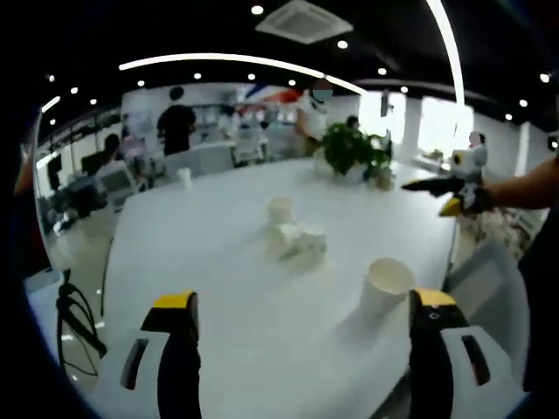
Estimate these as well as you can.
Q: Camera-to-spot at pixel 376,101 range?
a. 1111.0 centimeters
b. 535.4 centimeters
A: b
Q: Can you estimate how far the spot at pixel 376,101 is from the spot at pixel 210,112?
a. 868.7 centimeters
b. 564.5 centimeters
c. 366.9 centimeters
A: b
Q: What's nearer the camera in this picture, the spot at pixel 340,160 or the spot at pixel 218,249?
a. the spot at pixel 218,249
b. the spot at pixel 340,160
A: a
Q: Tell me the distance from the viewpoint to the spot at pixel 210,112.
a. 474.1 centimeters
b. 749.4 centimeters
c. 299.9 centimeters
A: a
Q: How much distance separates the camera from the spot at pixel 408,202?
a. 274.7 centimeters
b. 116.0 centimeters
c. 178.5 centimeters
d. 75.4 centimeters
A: d
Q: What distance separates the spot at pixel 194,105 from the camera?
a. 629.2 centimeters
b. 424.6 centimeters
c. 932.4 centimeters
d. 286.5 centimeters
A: b
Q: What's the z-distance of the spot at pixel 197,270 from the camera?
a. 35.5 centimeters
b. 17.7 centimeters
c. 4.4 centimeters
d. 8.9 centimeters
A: a
